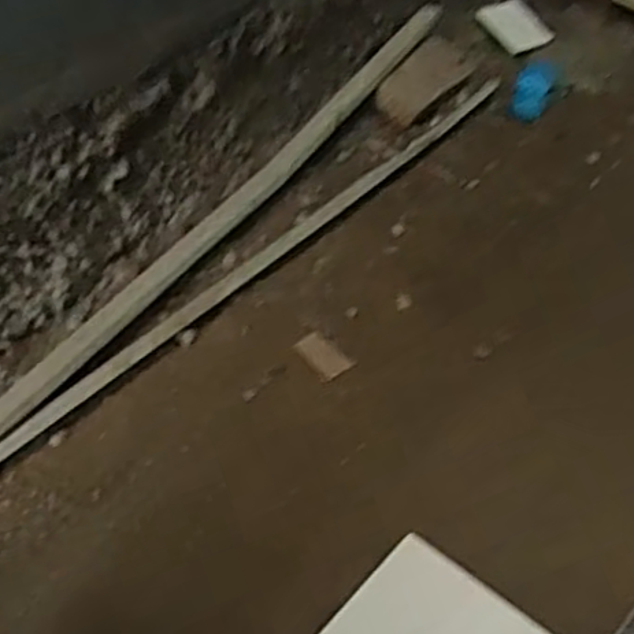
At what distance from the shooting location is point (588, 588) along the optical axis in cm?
82.8

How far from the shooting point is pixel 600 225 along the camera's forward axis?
125.4 cm

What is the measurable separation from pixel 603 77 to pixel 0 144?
1.105m

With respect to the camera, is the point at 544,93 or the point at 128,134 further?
the point at 544,93

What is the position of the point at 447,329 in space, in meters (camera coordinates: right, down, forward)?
(0.166, 0.016, 1.084)

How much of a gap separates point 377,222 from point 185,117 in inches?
12.07

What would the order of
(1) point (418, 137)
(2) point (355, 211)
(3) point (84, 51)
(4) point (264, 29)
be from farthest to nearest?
1. (1) point (418, 137)
2. (2) point (355, 211)
3. (4) point (264, 29)
4. (3) point (84, 51)

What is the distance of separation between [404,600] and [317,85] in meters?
0.835

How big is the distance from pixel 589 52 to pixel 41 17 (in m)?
1.104

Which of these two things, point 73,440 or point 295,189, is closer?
point 73,440

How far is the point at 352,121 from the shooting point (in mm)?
1317

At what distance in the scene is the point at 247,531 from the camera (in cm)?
86.1

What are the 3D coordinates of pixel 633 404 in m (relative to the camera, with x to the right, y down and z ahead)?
(0.373, 0.103, 0.985)

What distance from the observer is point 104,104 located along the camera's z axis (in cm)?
91.0

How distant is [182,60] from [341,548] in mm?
569

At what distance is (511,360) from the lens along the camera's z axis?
3.423 ft

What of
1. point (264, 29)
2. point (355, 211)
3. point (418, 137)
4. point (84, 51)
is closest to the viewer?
point (84, 51)

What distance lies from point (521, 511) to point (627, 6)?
114.8 cm

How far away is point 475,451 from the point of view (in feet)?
3.069

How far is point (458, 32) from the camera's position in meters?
1.509

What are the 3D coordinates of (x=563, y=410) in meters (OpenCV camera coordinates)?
(0.287, 0.108, 0.979)

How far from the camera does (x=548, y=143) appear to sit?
1.390 meters

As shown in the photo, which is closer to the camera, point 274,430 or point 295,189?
point 274,430
